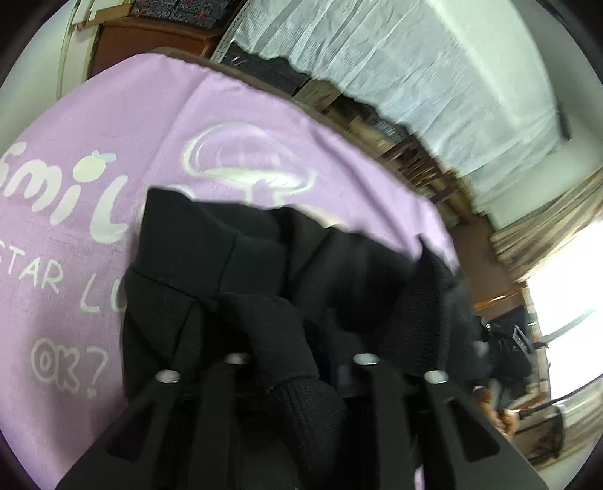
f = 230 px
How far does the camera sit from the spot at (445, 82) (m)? 0.676m
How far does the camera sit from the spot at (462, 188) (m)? 1.154m
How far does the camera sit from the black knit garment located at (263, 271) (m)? 0.137m
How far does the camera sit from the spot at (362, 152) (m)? 0.478m
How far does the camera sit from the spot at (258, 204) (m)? 0.214m
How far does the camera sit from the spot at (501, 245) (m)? 1.123m
